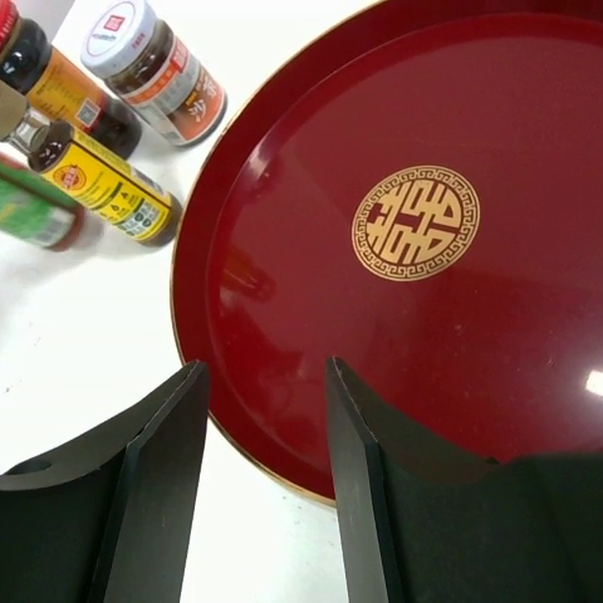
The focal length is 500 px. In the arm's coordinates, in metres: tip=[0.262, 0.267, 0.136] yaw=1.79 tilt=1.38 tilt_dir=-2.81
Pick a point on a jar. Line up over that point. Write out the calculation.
Jar: at (1, 43)
Spot straight below the gripper: (390, 437)
Error right in the picture ~ -0.198 m
Error up in the picture ~ 0.266 m
Picture right, in the arm's axes = (cos(yaw), sin(yaw)) = (cos(1.79), sin(1.79)) = (-0.217, 0.976)
Picture up, in the arm's axes = (-sin(yaw), cos(yaw)) = (-0.976, -0.217)
Move = error right * picture right + error up * picture up = -0.198 * (-0.217, 0.976) + 0.266 * (-0.976, -0.217) = (-0.217, -0.251) m
Target = tip + move = (0.262, 0.267) + (-0.217, -0.251) = (0.045, 0.016) m
Length of the move = sqrt((-0.217)**2 + (-0.251)**2) = 0.332 m
Lined up before the move (within 0.02 m)? 0.332 >= 0.02, so no
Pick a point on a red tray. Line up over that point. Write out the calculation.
Red tray: at (440, 204)
Spot straight below the gripper: (390, 437)
Error right in the picture ~ 0.044 m
Error up in the picture ~ 0.118 m
Picture right, in the arm's axes = (cos(yaw), sin(yaw)) = (cos(1.79), sin(1.79)) = (-0.217, 0.976)
Picture up, in the arm's axes = (-sin(yaw), cos(yaw)) = (-0.976, -0.217)
Move = error right * picture right + error up * picture up = 0.044 * (-0.217, 0.976) + 0.118 * (-0.976, -0.217) = (-0.125, 0.017) m
Target = tip + move = (0.262, 0.267) + (-0.125, 0.017) = (0.137, 0.284) m
Length of the move = sqrt((-0.125)**2 + 0.017**2) = 0.126 m
Lined up before the move (within 0.02 m)? 0.126 >= 0.02, so no
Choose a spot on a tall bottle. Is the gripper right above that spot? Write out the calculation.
Tall bottle: at (86, 170)
Spot straight below the gripper: (390, 437)
Error right in the picture ~ -0.145 m
Error up in the picture ~ 0.164 m
Picture right, in the arm's axes = (cos(yaw), sin(yaw)) = (cos(1.79), sin(1.79)) = (-0.217, 0.976)
Picture up, in the arm's axes = (-sin(yaw), cos(yaw)) = (-0.976, -0.217)
Move = error right * picture right + error up * picture up = -0.145 * (-0.217, 0.976) + 0.164 * (-0.976, -0.217) = (-0.129, -0.177) m
Target = tip + move = (0.262, 0.267) + (-0.129, -0.177) = (0.133, 0.090) m
Length of the move = sqrt((-0.129)**2 + (-0.177)**2) = 0.219 m
Lined up (within 0.02 m)? 0.219 >= 0.02, so no
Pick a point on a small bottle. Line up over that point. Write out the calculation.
Small bottle: at (133, 50)
Spot straight below the gripper: (390, 437)
Error right in the picture ~ -0.112 m
Error up in the picture ~ 0.246 m
Picture right, in the arm's axes = (cos(yaw), sin(yaw)) = (cos(1.79), sin(1.79)) = (-0.217, 0.976)
Picture up, in the arm's axes = (-sin(yaw), cos(yaw)) = (-0.976, -0.217)
Move = error right * picture right + error up * picture up = -0.112 * (-0.217, 0.976) + 0.246 * (-0.976, -0.217) = (-0.216, -0.163) m
Target = tip + move = (0.262, 0.267) + (-0.216, -0.163) = (0.046, 0.104) m
Length of the move = sqrt((-0.216)**2 + (-0.163)**2) = 0.271 m
Lined up before the move (within 0.02 m)? 0.271 >= 0.02, so no
